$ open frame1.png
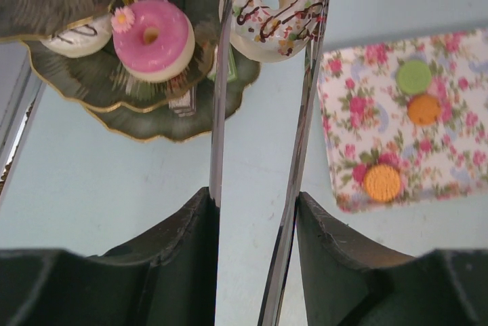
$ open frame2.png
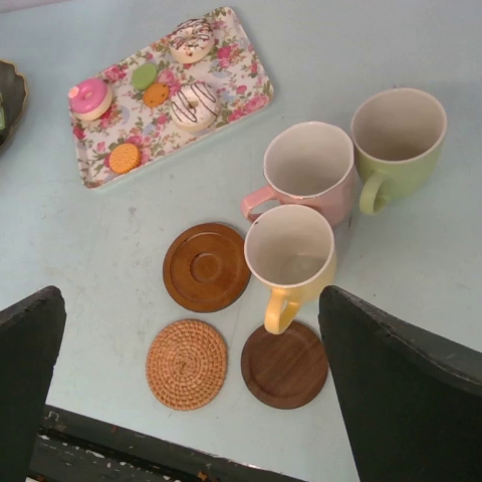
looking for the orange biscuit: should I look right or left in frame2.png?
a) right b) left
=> b
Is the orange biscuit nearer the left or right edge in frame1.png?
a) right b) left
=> a
